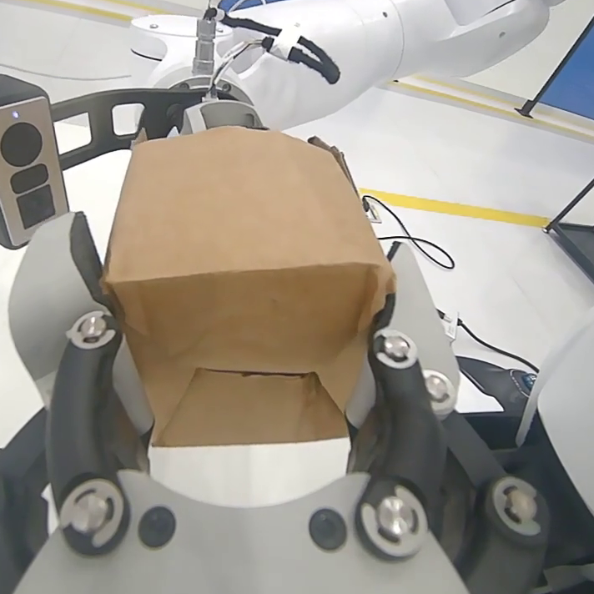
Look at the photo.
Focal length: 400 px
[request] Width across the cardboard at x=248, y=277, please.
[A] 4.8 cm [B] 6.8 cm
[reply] B
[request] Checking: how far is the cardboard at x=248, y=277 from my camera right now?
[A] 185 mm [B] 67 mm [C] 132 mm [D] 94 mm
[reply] D
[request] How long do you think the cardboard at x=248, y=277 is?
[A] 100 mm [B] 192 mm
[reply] A
